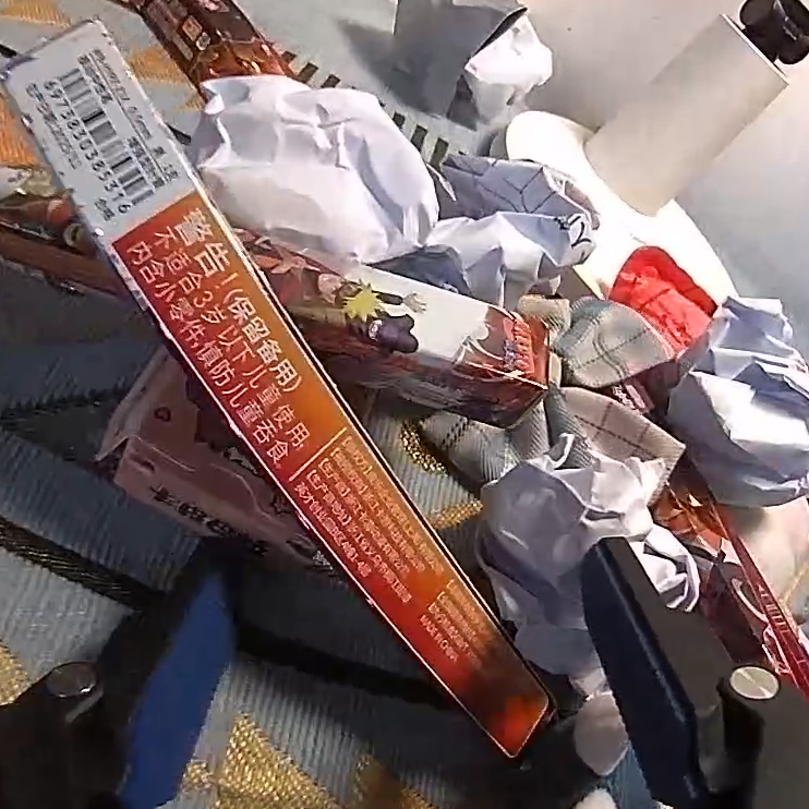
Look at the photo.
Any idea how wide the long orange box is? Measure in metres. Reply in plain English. A gripper closing on the long orange box needs an opening of about 0.017 m.
